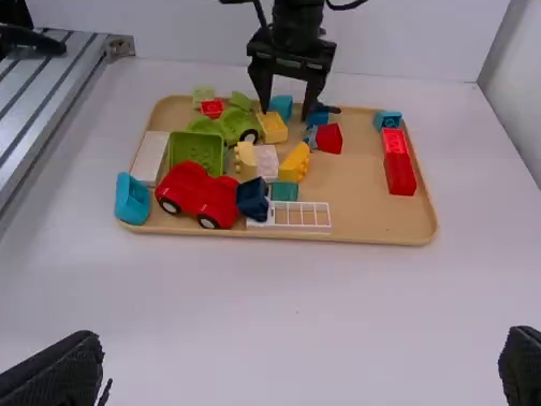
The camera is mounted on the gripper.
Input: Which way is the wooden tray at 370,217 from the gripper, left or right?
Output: Right, as far as I can tell.
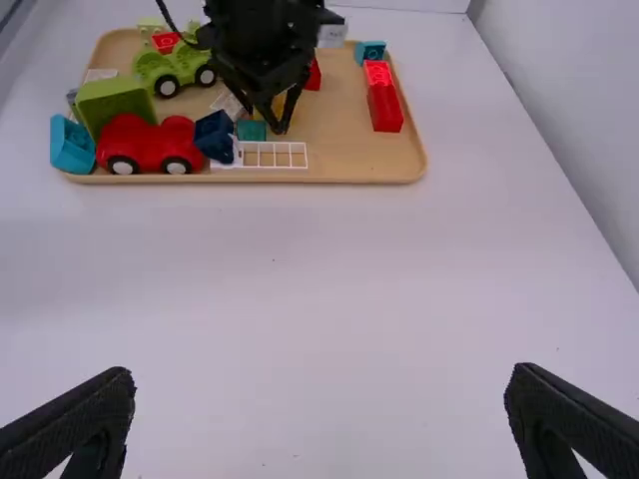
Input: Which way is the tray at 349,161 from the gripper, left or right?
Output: Right, as far as I can tell.
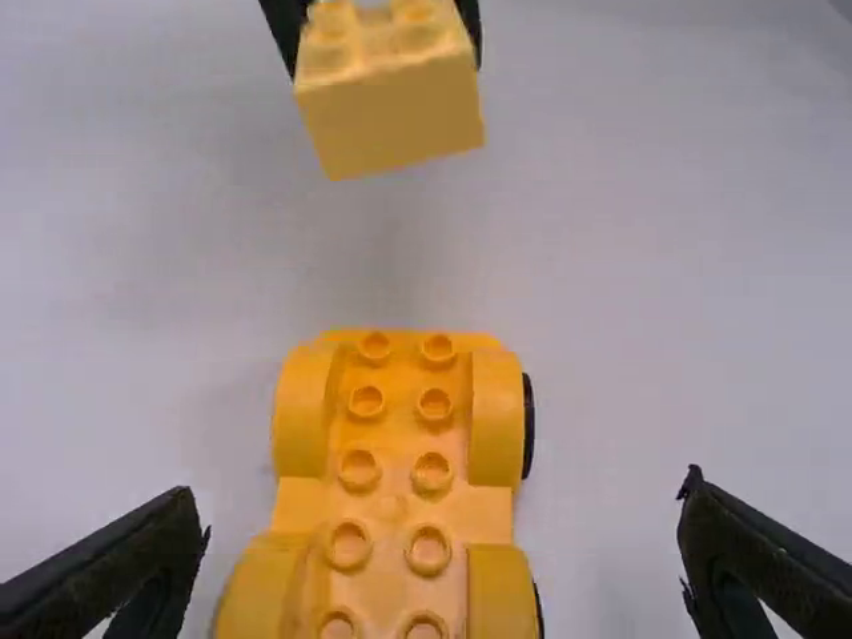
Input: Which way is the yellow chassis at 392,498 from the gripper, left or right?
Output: Left, as far as I can tell.
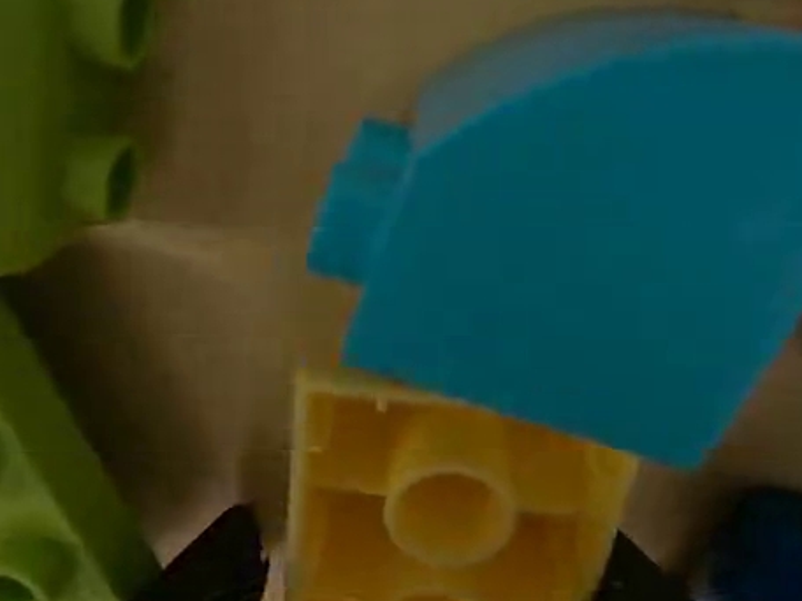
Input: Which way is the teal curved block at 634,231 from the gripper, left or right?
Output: Right, as far as I can tell.
